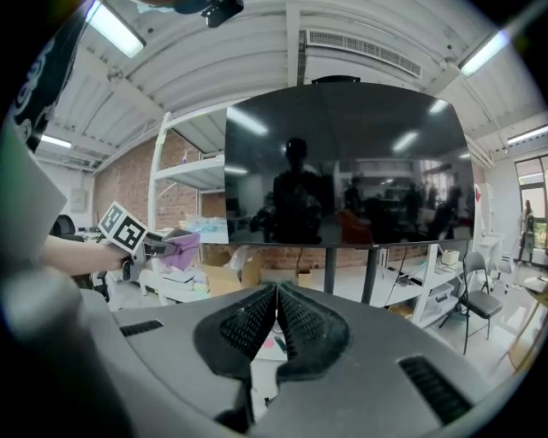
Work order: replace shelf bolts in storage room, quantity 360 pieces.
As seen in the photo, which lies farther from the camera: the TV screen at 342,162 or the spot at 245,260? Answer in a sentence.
Given the TV screen at 342,162 and the spot at 245,260, the farther one from the lens is the spot at 245,260.
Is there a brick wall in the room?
Yes, a brick wall is visible in the background.
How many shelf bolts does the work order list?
360 pieces.
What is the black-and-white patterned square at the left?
A fiducial marker tag.
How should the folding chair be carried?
Fold it first, then hold its frame.
